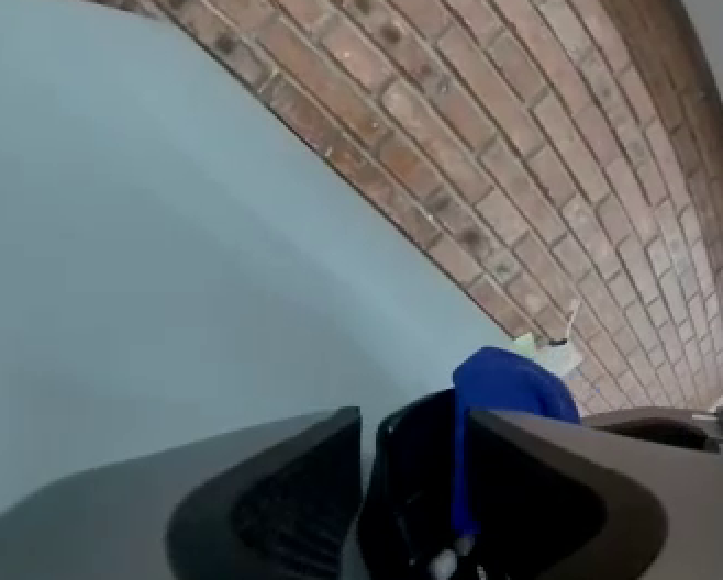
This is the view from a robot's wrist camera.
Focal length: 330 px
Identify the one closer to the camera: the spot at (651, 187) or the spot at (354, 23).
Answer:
The spot at (354, 23).
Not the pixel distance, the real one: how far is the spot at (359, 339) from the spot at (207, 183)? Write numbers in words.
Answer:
Sixteen centimetres.
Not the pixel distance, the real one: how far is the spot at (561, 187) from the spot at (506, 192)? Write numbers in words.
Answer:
Eleven centimetres.
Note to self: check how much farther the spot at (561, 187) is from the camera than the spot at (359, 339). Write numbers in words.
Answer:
Twenty-six centimetres.
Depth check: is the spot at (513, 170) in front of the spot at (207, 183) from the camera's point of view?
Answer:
Nope.
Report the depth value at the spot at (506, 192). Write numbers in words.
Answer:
Fifty-one centimetres.
